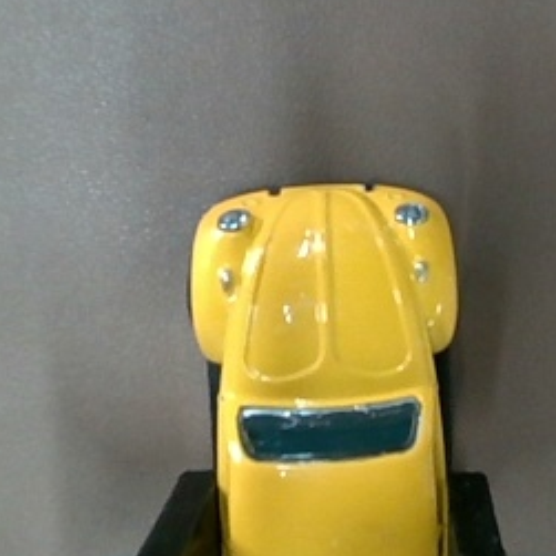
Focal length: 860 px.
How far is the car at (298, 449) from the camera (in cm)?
14.5
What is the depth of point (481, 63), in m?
0.165
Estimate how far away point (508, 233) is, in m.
0.168
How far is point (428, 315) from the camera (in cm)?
15.2
